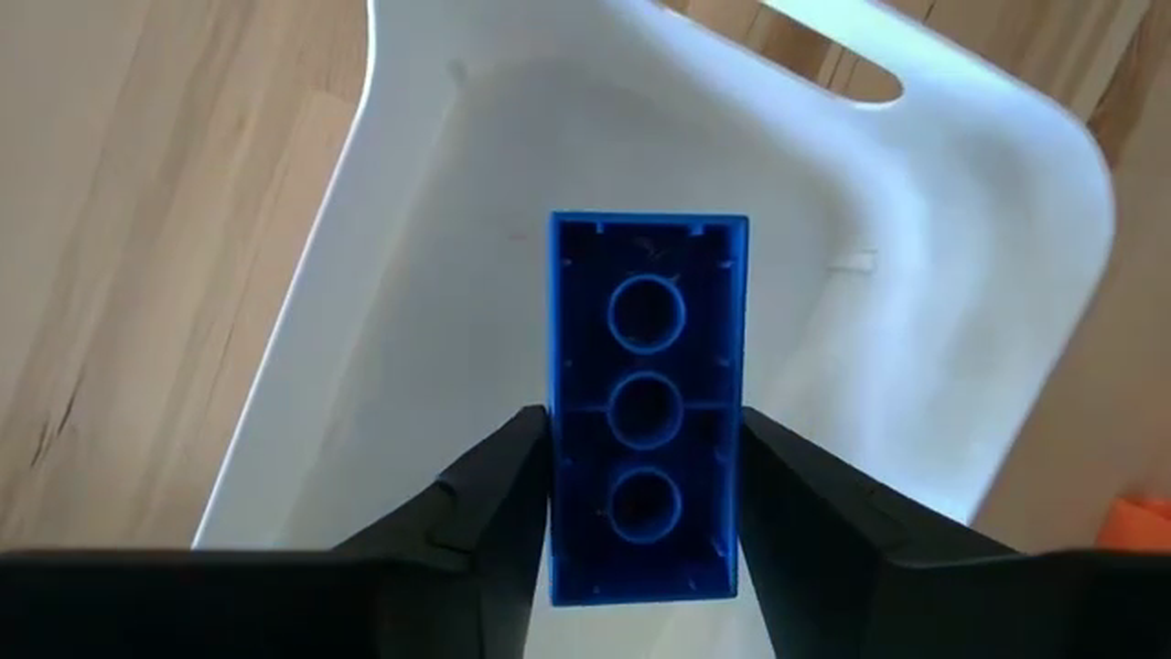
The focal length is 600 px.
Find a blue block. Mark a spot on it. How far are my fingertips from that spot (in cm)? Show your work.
Where the fingertips would meet: pixel (644, 438), depth ≈ 11.0 cm
Blue block: pixel (648, 271), depth ≈ 9.7 cm
Ahead = object depth - fingertip depth = 9.7 - 11.0 = -1.3 cm
Right of the fingertips ≈ 0.0 cm
Down from the fingertips ≈ -2.9 cm
Total distance = √(ahead² + right² + down²) = √((-1.3)² + 0.0² + (-2.9)²) = 3.2 cm
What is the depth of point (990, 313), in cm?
13.6
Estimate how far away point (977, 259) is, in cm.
14.3
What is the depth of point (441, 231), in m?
0.17
